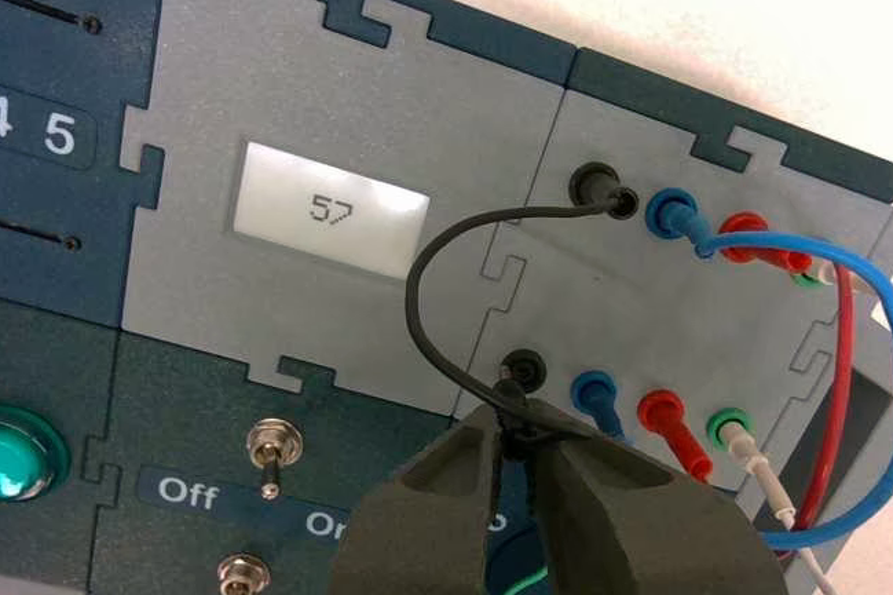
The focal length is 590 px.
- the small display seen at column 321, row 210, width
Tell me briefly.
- Around 2.4cm across.
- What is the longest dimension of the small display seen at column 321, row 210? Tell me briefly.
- 4.9cm, roughly.
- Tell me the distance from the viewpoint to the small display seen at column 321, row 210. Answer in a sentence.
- It's 15.8cm away.
